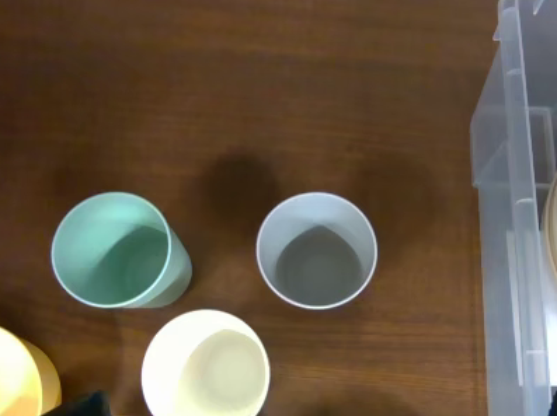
Q1. If the white cup at <317, 251> and the green cup at <121, 264> were both pushed leftward across the camera's view, which of the white cup at <317, 251> or the green cup at <121, 264> would be in the lead?
A1. the green cup

Q2. In a horizontally mirrored copy of this shot, the white cup at <317, 251> sits on which side of the green cup at <121, 264>, left or right?
A2. left

